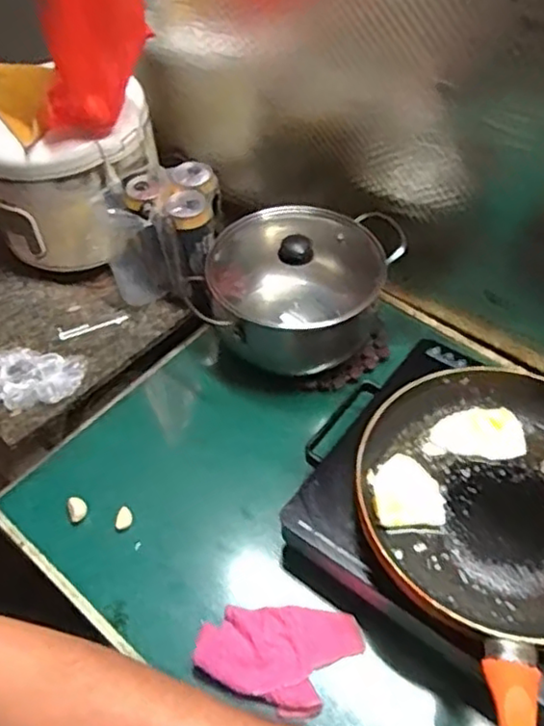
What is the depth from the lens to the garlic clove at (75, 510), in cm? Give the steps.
Edges: (76, 496), (76, 524)
Physical size across the view ≈ 3.2 cm
Size in the image = 524 − 496 = 28 px
Focal length ≈ 650 px
Distance from the camera = focal length × physical size ÷ size in the image = 650 × 3.2 ÷ 28 = 74.3 cm
